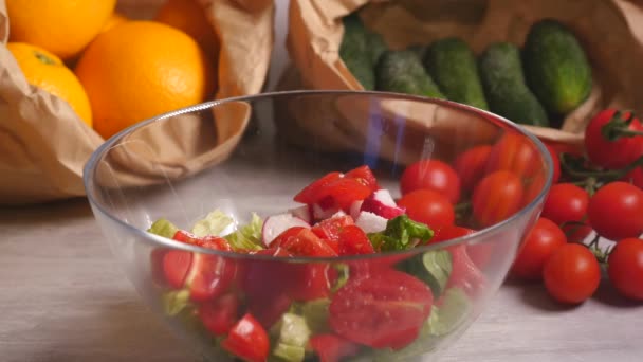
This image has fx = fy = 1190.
### Tell me the width of the whole cucumber near x=556, y=67 in the real world.
0.042 m

### width of the orange fruit near x=142, y=74?
0.076 m

### Guess how far the radish slice near x=279, y=227 is from the lens.
0.586 m

### In the real world, how long is the cherry tomato on vine near x=537, y=250?
0.035 m

### Can you measure the cherry tomato on vine near x=537, y=250 to the radish slice near x=279, y=227?
0.145 m

### Would you mind estimating how wide the cherry tomato near x=381, y=309 is?
0.032 m

